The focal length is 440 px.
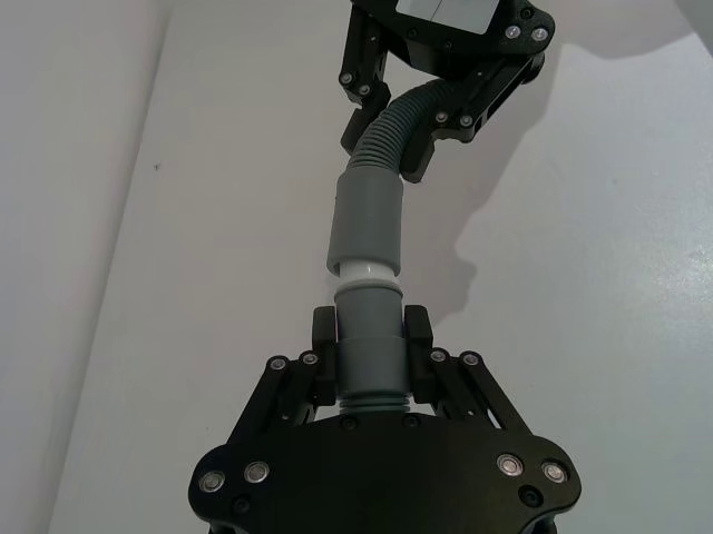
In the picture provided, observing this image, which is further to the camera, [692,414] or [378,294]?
[692,414]

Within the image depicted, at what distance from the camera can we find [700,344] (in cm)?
21.7

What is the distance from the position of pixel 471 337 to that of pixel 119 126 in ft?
1.412

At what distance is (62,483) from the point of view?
24.7 cm

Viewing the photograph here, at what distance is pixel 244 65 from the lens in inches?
19.02

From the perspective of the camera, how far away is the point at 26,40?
0.376m

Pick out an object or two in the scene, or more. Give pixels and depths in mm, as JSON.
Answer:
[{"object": "stiff collar", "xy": [367, 220], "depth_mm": 153}, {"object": "short pipe", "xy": [368, 335], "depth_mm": 138}]

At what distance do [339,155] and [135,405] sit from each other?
0.235 meters

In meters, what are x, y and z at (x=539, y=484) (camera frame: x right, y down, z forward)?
(0.037, 0.043, 0.087)

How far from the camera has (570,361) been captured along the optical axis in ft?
0.740

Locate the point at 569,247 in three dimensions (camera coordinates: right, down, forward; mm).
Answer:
(130, -13, 264)

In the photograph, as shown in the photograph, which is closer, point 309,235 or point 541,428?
point 541,428

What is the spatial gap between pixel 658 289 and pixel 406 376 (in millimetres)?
184

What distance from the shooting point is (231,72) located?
1.576ft

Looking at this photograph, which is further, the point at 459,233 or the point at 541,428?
the point at 459,233

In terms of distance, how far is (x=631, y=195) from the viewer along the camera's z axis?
0.276m

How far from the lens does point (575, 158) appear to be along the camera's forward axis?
303mm

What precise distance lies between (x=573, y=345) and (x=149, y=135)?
0.429 meters
